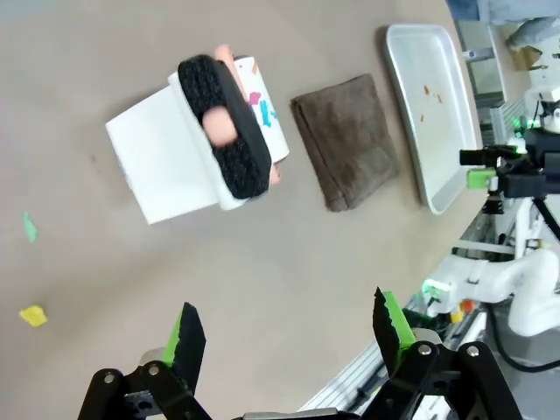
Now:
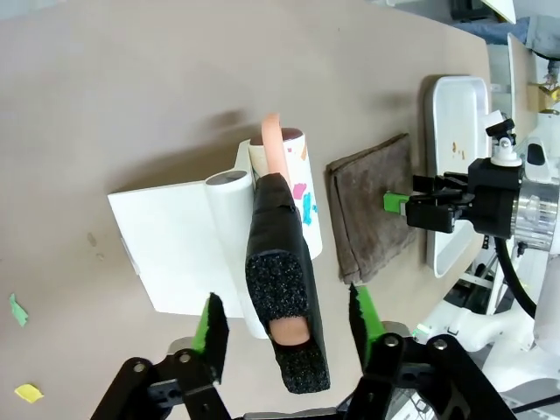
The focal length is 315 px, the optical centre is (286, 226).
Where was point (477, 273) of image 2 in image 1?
[499, 242]
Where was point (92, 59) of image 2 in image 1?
[88, 31]
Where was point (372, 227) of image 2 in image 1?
[348, 155]
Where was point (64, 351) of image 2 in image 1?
[68, 266]
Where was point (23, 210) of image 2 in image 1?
[38, 140]
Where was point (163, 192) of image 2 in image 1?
[143, 103]
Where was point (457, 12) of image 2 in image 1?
out of view
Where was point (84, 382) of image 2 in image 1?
[86, 301]
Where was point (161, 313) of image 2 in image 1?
[153, 225]
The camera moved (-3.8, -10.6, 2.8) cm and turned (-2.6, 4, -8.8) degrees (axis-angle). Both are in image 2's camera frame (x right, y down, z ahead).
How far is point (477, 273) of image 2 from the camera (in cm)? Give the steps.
In image 1: (499, 242)
Lens distortion: too large to triangulate
Depth by eye ≈ 205.5 cm
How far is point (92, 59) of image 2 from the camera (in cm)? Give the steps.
In image 1: (88, 31)
Lens distortion: too large to triangulate
Depth by eye ≈ 16.5 cm
